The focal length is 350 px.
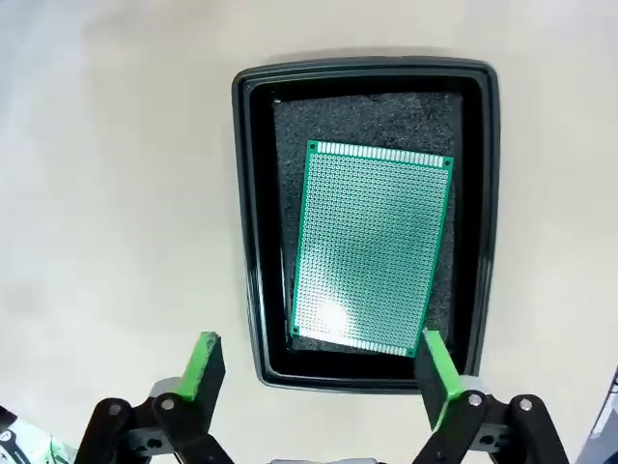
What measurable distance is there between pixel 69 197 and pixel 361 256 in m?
0.243

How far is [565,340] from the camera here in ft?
0.643

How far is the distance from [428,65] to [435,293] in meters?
0.128

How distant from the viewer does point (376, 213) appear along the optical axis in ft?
0.626

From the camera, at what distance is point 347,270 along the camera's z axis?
0.202m

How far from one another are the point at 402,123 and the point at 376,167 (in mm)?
29

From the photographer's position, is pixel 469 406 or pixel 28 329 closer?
pixel 469 406

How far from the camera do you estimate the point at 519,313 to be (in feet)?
0.655

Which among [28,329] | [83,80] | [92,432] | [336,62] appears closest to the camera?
[92,432]

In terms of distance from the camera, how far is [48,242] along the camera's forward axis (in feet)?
0.856

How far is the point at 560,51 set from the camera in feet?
0.505

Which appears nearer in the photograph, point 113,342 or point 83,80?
point 83,80

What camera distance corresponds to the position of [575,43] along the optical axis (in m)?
0.149

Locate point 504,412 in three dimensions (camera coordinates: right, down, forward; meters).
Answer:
(0.056, 0.050, 0.081)

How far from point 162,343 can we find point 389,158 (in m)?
0.222

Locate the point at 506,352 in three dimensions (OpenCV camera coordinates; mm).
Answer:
(137, 80, 207)

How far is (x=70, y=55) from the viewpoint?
21.4 cm

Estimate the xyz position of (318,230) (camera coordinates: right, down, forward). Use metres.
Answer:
(0.005, -0.005, 0.200)

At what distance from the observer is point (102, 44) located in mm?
207

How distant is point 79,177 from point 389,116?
239mm

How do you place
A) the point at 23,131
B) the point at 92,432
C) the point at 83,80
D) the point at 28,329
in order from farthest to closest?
the point at 28,329
the point at 23,131
the point at 83,80
the point at 92,432

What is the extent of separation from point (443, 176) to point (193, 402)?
0.529 feet

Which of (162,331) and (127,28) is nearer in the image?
(127,28)
